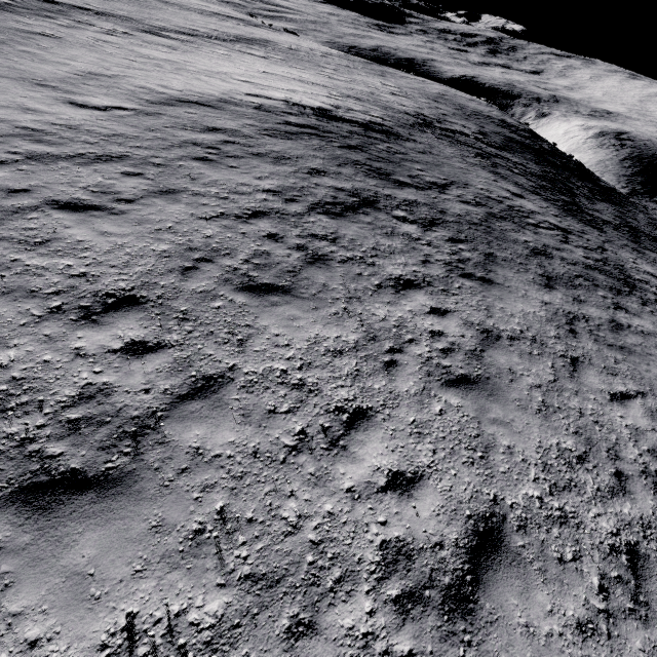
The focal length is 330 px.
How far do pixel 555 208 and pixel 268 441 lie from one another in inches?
816

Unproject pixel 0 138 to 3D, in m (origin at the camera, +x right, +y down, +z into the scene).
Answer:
(-8.00, -4.64, 8.01)

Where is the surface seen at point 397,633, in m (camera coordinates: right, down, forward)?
(0.68, 2.98, 3.21)

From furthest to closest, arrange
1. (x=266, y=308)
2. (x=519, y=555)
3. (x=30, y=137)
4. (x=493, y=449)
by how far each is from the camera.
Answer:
(x=30, y=137) > (x=266, y=308) > (x=493, y=449) > (x=519, y=555)

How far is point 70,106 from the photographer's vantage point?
10383 mm

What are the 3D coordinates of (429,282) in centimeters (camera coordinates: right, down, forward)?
(249, -112, 808)

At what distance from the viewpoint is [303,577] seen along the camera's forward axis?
3.35 meters

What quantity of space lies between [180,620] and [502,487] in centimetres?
416

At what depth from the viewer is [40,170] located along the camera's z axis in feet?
24.3

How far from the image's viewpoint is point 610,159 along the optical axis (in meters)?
73.2

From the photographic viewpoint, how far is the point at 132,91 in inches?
497

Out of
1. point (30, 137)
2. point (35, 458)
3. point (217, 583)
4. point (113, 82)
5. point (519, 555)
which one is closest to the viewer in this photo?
point (217, 583)

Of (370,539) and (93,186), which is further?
(93,186)

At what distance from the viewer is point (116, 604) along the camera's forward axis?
9.57 ft

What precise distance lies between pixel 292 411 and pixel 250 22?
54.8 metres

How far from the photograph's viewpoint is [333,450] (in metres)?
4.38

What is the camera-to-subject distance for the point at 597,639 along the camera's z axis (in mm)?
3617

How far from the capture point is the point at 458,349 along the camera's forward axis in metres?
6.53

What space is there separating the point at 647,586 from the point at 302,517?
454 cm

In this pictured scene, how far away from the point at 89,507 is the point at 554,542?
5.53 meters

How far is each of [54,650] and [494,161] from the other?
2535cm

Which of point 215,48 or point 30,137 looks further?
point 215,48

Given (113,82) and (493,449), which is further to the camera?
(113,82)
